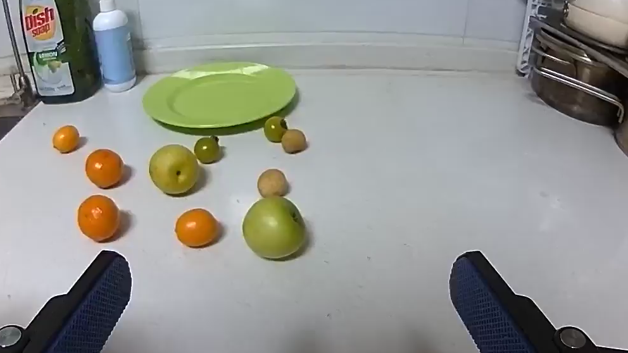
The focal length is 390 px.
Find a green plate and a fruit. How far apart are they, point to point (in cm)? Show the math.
Green plate: pixel (219, 94), depth ≈ 58.3 cm
Fruit: pixel (272, 226), depth ≈ 29.2 cm
Offset across the image ≈ 16.2 cm
Depth offset = 58.3 - 29.2 = 29.1 cm
Distance = sqrt(offset across the image^2 + depth offset^2) = sqrt(16.2^2 + 29.1^2) = 33.3 cm
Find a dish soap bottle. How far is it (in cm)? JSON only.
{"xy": [54, 9], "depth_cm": 49.8}
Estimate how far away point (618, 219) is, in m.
0.320
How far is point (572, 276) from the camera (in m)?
0.268
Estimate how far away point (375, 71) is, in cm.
67.4
